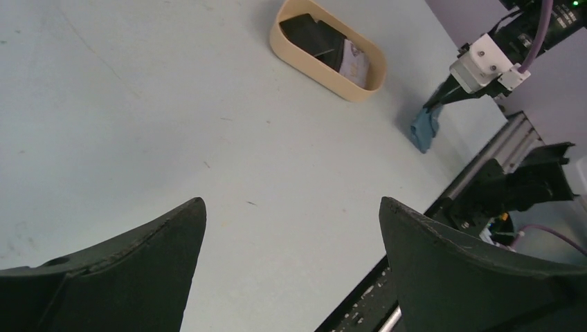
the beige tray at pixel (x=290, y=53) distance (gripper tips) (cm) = 32.9
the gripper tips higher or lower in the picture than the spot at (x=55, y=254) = higher
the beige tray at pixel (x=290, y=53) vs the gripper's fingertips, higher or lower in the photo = higher
